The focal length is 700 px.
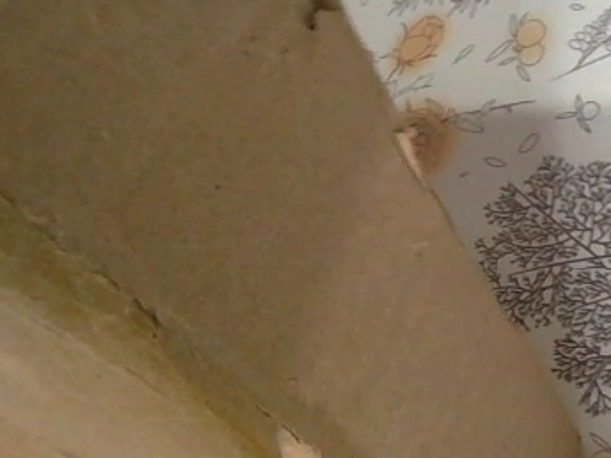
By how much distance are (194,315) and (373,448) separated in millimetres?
38

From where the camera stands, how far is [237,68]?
8.2 centimetres

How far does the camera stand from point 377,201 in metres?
0.101

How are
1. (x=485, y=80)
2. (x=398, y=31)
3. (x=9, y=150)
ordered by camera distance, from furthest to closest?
(x=398, y=31) → (x=485, y=80) → (x=9, y=150)

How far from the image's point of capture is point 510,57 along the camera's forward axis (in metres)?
0.215

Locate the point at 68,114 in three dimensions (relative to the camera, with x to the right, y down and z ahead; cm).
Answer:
(-2.2, -1.1, 6.8)

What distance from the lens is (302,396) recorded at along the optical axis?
3.50 inches

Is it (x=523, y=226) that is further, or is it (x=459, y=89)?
(x=459, y=89)

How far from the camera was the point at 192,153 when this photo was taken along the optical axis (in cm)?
7.8

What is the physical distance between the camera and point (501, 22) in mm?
221

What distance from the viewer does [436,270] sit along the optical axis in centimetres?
11.2

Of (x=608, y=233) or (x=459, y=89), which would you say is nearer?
(x=608, y=233)

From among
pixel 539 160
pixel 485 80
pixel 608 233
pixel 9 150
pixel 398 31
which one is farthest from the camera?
pixel 398 31

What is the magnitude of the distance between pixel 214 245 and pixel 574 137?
145 mm

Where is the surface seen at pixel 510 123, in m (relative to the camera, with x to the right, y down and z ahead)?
(0.063, -0.033, 0.208)

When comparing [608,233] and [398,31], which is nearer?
[608,233]

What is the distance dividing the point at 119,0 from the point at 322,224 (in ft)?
0.119

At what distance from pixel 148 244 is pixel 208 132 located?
0.047 ft

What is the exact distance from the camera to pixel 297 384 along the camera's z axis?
8.8 centimetres

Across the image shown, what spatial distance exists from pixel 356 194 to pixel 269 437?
1.35 inches

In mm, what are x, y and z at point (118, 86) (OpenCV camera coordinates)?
(-18, -14, 71)

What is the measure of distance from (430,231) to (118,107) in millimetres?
57

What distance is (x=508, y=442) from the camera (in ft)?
0.435
